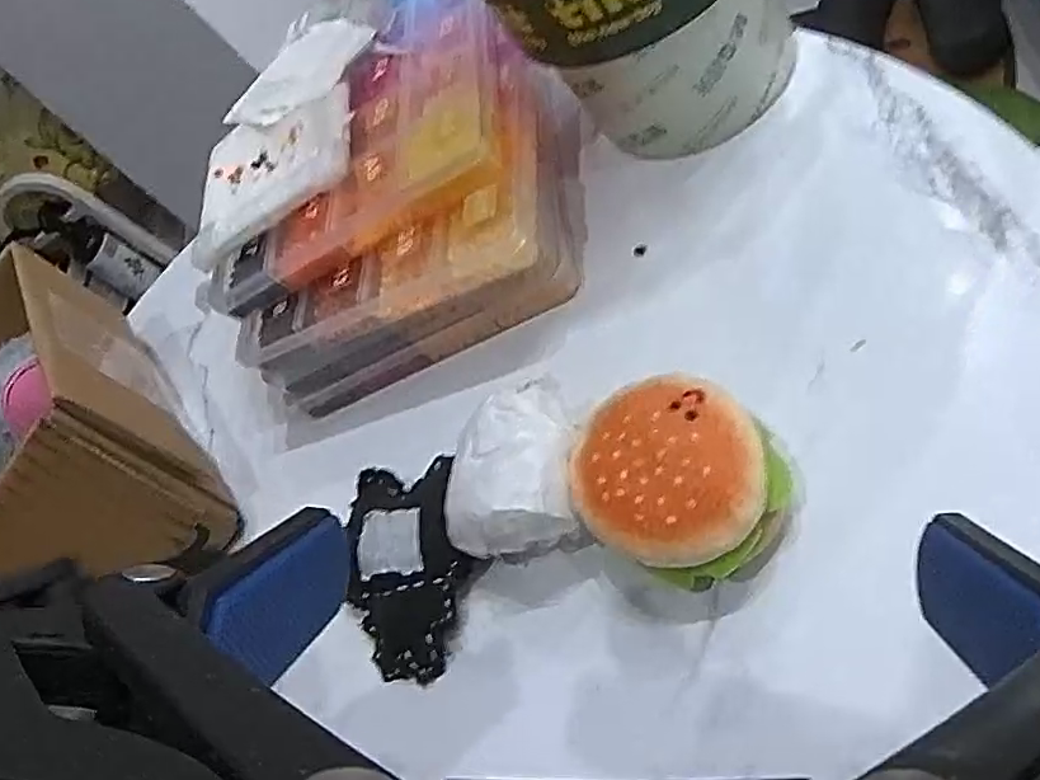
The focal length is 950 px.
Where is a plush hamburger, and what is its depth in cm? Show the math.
Location: (677, 482)
Opposite edges: (588, 422), (776, 535)
Span in pixels = √((776 - 588)² + (535 - 422)²) = 219 px
Physical span ≈ 5.8 cm
Depth = focal length · physical span / span in pixels = 950 · 5.8 / 219 = 25.2 cm
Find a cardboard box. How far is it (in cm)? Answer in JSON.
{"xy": [106, 487], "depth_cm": 28.8}
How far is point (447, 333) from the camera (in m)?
0.329
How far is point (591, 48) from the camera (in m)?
0.299
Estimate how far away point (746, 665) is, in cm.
22.6
